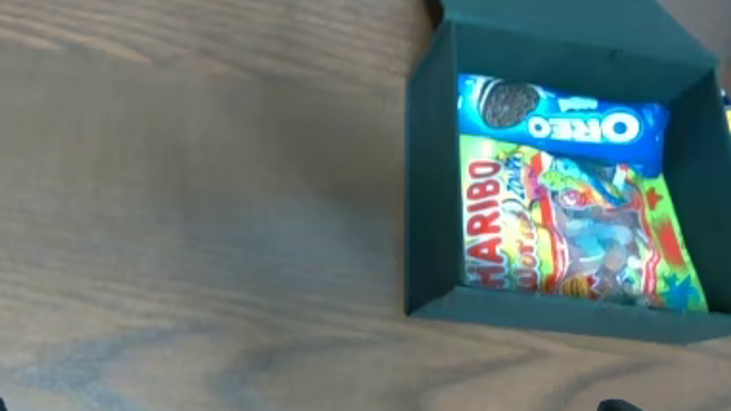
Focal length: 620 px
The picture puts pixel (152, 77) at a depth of 0.422m.
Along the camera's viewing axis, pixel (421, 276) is 0.394m out.
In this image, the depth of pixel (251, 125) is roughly 0.429m.
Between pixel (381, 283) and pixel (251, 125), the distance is 0.141m.
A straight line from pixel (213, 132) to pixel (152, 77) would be 0.060m long.
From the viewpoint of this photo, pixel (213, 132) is 0.419m away.
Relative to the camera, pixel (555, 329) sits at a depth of 0.424m.
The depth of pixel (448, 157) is 0.376m.
